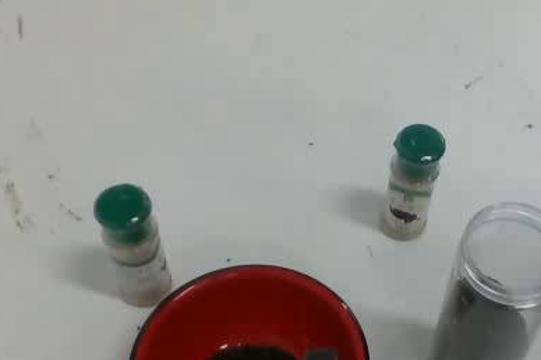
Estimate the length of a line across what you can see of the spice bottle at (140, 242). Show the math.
True span ≈ 3.4 cm
Endpoints: (109, 252), (158, 237)
Apparent span = √((158 - 109)² + (252 - 237)²) = 51 px
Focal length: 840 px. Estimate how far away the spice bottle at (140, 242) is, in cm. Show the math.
Distance = focal length · true span / apparent span = 840 · 3.4 / 51 = 56.0 cm
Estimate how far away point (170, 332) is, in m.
0.576
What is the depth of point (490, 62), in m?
0.805
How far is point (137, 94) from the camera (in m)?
0.750
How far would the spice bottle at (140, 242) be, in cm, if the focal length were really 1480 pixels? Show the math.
Distance = focal length · true span / apparent span = 1480 · 3.4 / 51 = 98.7 cm
